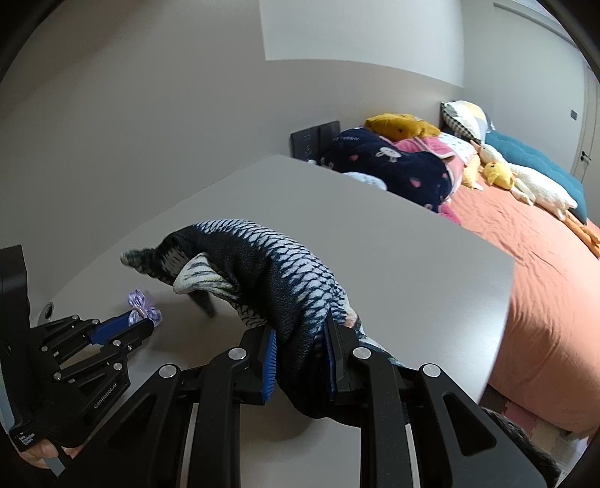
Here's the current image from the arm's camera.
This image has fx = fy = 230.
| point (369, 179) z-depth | 407 mm. |
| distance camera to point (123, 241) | 306 mm. |
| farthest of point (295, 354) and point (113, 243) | Point (113, 243). |
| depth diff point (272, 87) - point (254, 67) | 50 mm. |
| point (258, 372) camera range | 71 mm. |
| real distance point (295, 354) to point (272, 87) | 468 mm. |
